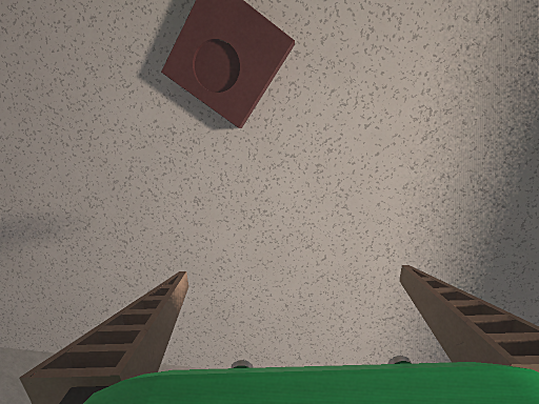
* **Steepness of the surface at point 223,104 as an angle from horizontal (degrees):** 0
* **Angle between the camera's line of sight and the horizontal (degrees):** 72
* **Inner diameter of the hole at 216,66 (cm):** 3.7
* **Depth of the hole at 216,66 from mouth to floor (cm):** 0.4
